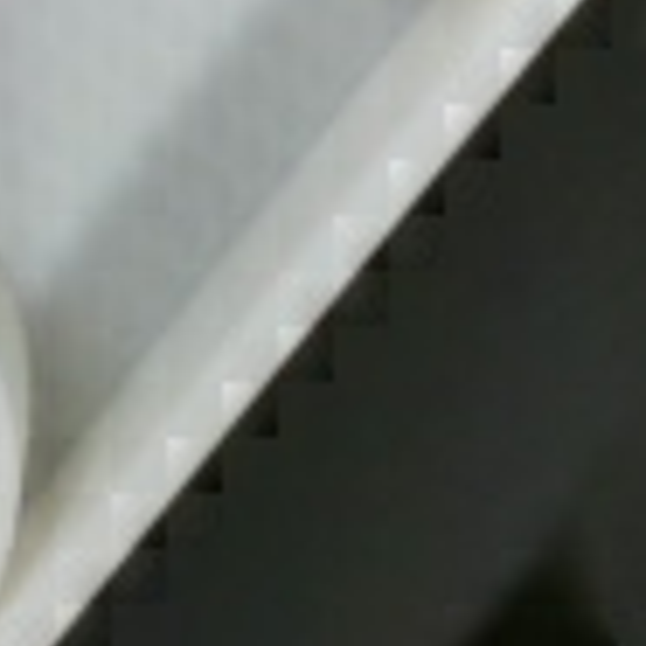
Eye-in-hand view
* **range the surface at (86, 253) to the surface at (441, 267):** 62mm
* **the surface at (170, 274) distance from lens:** 189mm
* **the surface at (586, 420) to the surface at (107, 510) straight line:** 90mm
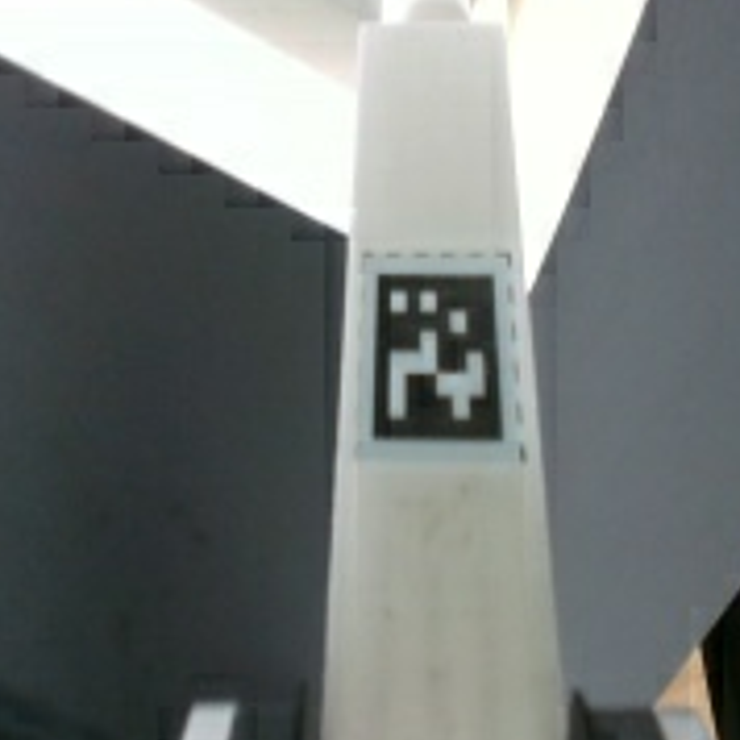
* **range the surface at (268, 359) to the surface at (683, 81):** 158mm
* **the surface at (268, 359) distance from lens:** 262mm
* **the surface at (122, 101) to the surface at (85, 168) straight line:** 57mm
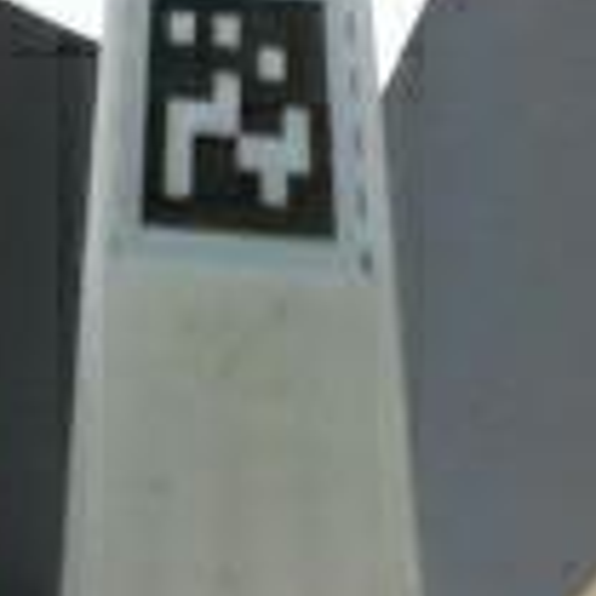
* **range the surface at (209, 60) to the black-and-white square tag at (237, 106):** 5mm
* **the black-and-white square tag at (237, 106) distance from lens:** 92mm
* **the surface at (432, 558) to the surface at (455, 65) straight line:** 145mm
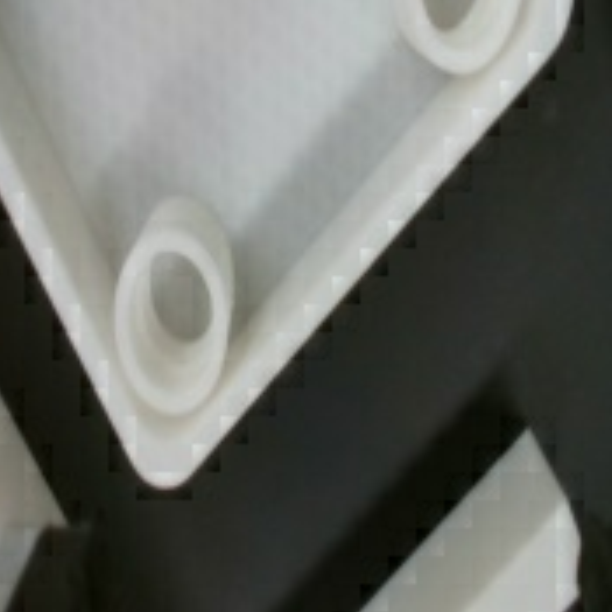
* **range the panel at (299, 131) to the surface at (610, 197):** 111mm
* **the panel at (299, 131) distance from lens:** 184mm
* **the surface at (557, 529) to the surface at (194, 512) straight line:** 127mm
